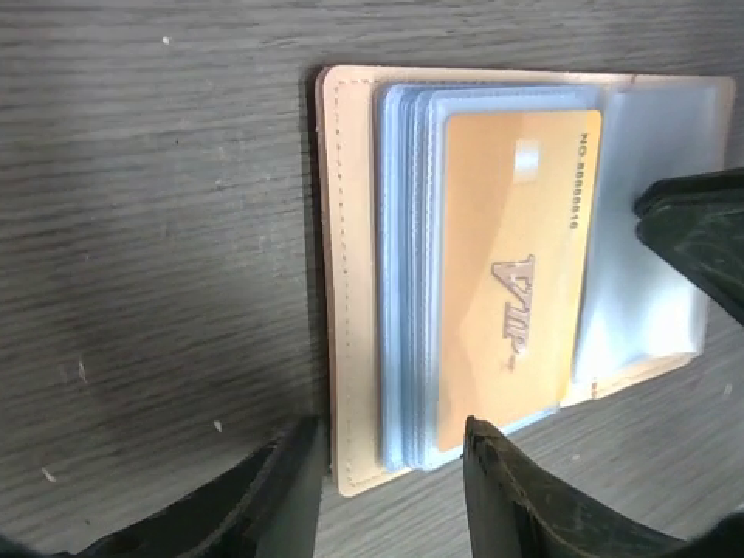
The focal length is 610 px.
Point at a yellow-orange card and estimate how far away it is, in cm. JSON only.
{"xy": [520, 166], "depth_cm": 14.6}
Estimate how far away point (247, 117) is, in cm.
11.8
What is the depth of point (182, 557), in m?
0.06
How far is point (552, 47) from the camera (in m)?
0.16
